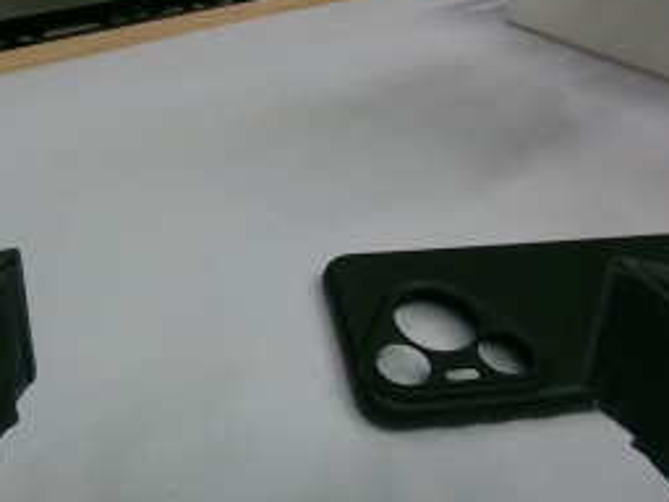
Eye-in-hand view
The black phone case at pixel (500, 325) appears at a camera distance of 8.2 in.
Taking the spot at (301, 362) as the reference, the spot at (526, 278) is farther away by 1.2 in.
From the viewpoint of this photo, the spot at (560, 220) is 11.1 in away.
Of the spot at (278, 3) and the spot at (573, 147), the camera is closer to the spot at (573, 147).
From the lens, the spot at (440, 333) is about 8.3 in away.
